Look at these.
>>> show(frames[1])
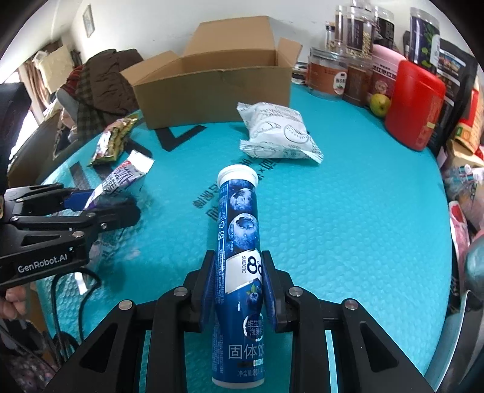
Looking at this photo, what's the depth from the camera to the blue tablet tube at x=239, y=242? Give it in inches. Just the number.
4.1
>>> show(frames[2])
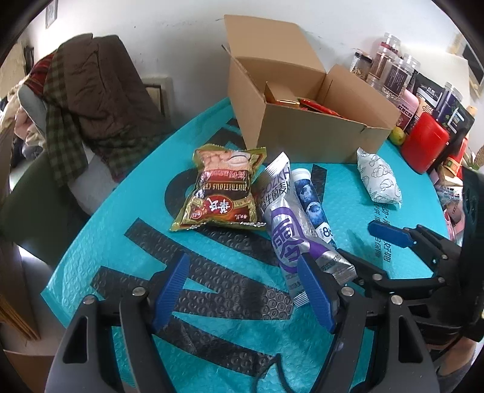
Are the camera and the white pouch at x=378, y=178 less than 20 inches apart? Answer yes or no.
Yes.
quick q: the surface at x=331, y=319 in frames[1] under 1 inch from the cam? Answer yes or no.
No.
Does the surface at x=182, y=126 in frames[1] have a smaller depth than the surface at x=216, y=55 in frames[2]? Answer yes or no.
Yes.
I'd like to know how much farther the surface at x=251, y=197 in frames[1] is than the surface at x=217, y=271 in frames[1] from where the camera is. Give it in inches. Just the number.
1.0
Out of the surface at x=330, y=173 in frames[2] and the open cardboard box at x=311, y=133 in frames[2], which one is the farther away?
surface at x=330, y=173 in frames[2]
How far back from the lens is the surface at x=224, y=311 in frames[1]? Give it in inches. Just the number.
3.3
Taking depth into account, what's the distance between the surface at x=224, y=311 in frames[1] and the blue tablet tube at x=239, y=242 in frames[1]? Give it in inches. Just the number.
1.6
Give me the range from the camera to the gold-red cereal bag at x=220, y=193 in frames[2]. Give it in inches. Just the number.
6.6
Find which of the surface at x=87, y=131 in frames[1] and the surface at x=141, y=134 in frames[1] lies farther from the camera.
surface at x=87, y=131 in frames[1]
